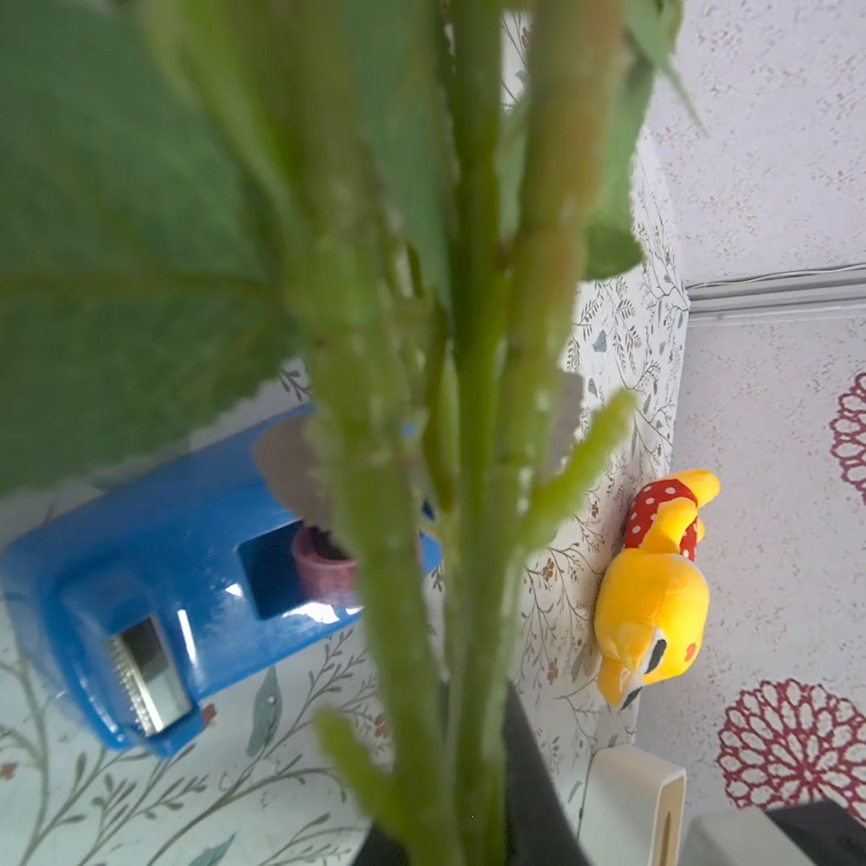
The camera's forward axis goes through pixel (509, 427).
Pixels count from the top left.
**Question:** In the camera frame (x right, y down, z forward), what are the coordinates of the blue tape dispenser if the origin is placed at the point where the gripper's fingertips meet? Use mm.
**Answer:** -71, -17, 11

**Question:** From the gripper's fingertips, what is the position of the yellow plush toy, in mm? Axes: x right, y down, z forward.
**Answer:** 134, 67, 273

